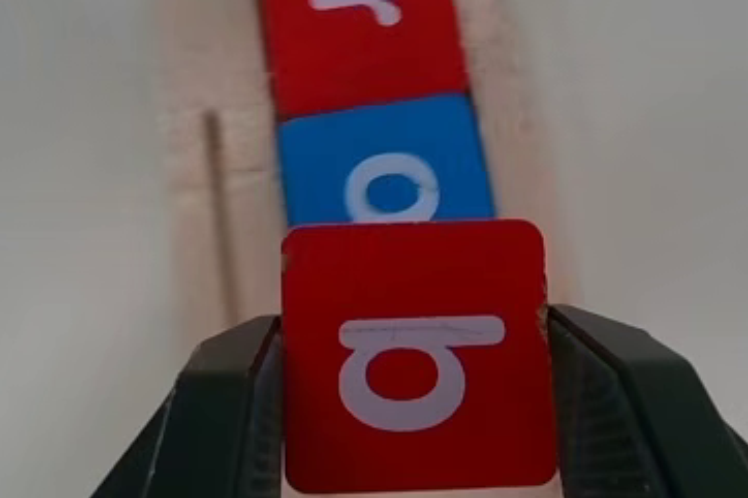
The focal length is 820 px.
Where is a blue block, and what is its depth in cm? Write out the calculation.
Position in the image: (397, 162)
Edges: (284, 178), (483, 153)
Size in pixels = sqrt((483 - 284)**2 + (178 - 153)**2) = 201 px
True size ~ 3.4 cm
Depth = focal length * true size / size in pixels = 820 * 3.4 / 201 = 13.9 cm
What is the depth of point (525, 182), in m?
0.14
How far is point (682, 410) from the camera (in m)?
0.07
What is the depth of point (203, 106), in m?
0.14
